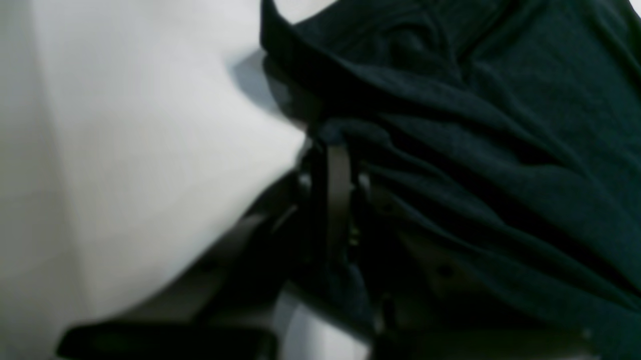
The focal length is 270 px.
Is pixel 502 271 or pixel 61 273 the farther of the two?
pixel 502 271

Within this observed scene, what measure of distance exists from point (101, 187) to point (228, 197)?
4.9cm

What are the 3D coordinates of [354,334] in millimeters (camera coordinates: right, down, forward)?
(12, 64, 114)

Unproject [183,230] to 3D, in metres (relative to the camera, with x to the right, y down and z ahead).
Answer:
(-0.058, 0.019, 0.111)

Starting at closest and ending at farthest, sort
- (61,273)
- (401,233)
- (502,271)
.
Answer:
(401,233)
(61,273)
(502,271)

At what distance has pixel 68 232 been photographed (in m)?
0.103

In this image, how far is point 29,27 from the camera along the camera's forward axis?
0.106 metres

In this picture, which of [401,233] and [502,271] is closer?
[401,233]

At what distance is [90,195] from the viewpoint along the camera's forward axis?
106 mm

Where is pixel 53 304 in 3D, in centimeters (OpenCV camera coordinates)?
(-10.3, 4.6, 10.1)

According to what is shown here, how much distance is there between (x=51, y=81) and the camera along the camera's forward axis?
106 mm

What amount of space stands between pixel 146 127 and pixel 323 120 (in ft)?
0.243

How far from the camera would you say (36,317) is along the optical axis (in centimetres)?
9.9

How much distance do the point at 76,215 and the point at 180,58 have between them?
7.6cm

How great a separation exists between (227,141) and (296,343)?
89 millimetres

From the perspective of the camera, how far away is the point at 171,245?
110mm

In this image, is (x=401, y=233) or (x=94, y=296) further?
(x=94, y=296)

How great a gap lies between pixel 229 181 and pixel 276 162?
2.2 cm

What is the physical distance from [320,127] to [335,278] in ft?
0.211

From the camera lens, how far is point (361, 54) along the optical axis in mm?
137

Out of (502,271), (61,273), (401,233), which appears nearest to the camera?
(401,233)

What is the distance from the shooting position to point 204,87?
0.385 feet

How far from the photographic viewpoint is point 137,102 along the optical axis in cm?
11.2
